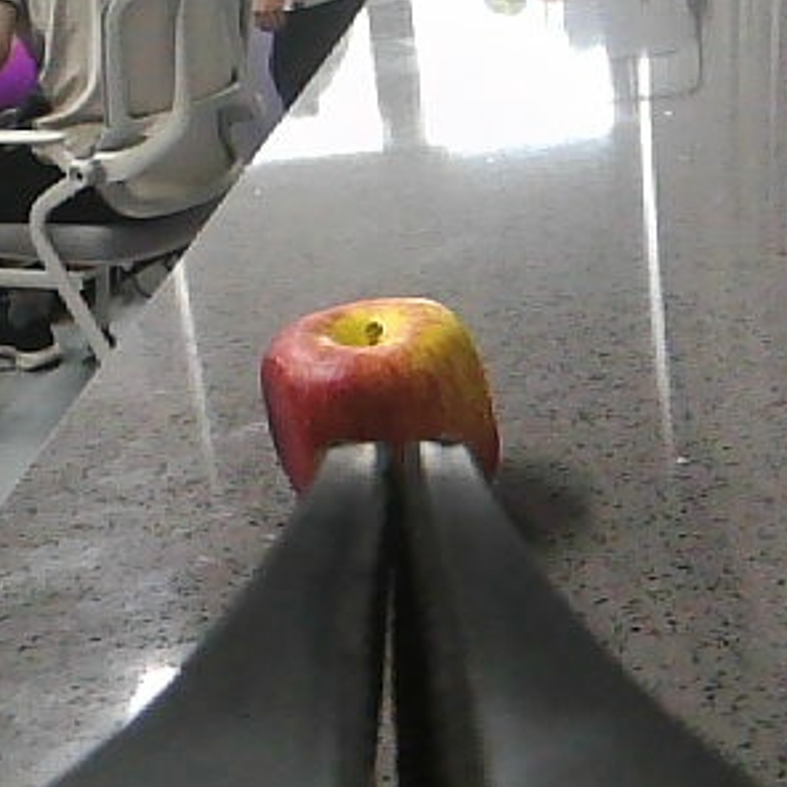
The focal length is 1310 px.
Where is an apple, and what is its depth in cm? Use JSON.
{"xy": [373, 368], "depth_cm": 37.0}
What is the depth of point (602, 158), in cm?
81.3
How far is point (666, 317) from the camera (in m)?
0.545
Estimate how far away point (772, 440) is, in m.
0.428
